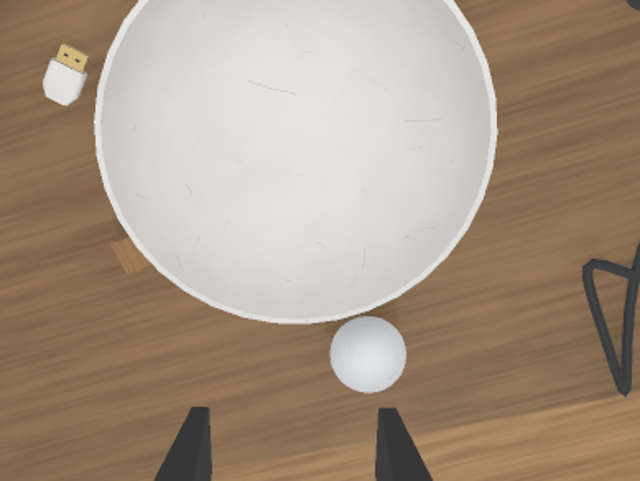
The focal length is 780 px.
Can you tell how far the plug @ (66, 74) is from the camera?
A. 73.5 cm
B. 39.1 cm
B
how far apart the ball @ (367, 354) and the block @ (129, 254)
A. 13.9 cm
B. 22.5 cm
C. 36.5 cm
D. 8.6 cm
A
What is the depth value of the ball @ (367, 354)?
A. 41.7 cm
B. 200.2 cm
C. 70.4 cm
D. 118.7 cm
A
Which one is less deep in the scene, the surface at (558, 382) or the surface at (412, 213)?
A. the surface at (558, 382)
B. the surface at (412, 213)
B
Which one is more distant from the lens: the surface at (101, 391) or the surface at (97, 14)?
A. the surface at (97, 14)
B. the surface at (101, 391)
B
Tell me the distance from the camera to the surface at (525, 144).
A. 83.2 cm
B. 42.0 cm
B
Now find how far the plug @ (66, 74) is from the surface at (209, 335).
A. 7.7 cm
B. 16.5 cm
B
